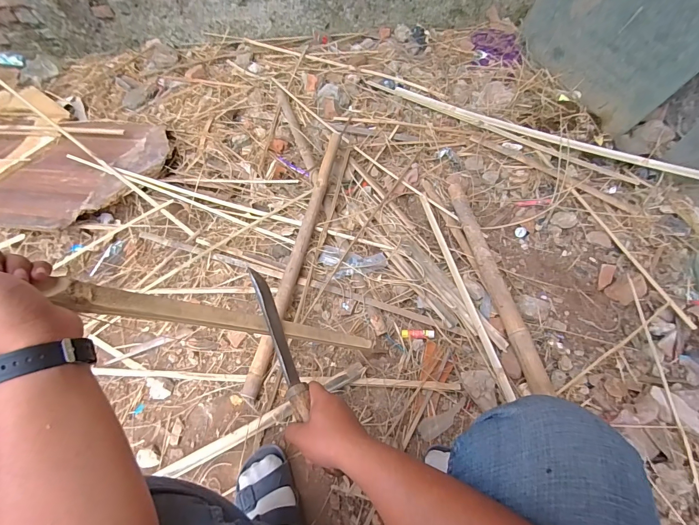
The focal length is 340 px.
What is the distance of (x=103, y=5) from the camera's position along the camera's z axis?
1249mm

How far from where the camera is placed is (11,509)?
22.6 cm

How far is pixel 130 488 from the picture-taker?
26.8 cm

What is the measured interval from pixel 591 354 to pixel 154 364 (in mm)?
979

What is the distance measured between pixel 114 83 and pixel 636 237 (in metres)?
1.732

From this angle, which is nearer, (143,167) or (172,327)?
(172,327)

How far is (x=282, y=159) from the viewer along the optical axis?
109.6 centimetres

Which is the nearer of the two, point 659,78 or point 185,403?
point 185,403

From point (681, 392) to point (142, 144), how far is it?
1496 millimetres

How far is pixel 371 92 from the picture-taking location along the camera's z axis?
1.199 metres

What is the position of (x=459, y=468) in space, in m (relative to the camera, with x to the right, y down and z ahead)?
(0.119, 0.224, 0.369)

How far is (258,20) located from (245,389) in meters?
1.345

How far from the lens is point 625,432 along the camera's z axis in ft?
2.090

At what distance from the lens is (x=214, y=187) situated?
3.319ft

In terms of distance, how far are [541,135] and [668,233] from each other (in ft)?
1.380

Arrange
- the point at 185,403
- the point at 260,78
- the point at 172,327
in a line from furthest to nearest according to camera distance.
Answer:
the point at 260,78 > the point at 172,327 > the point at 185,403

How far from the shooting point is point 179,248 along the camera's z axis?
927mm

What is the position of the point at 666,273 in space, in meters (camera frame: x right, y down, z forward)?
(0.736, 0.026, 0.788)

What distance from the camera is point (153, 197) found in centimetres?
98.0

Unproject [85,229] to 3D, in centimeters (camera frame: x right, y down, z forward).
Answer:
(-78.0, -9.8, 100.2)

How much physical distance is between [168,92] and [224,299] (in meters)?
0.849

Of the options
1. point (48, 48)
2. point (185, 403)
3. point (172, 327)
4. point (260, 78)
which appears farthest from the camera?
point (48, 48)

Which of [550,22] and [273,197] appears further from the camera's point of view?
[550,22]
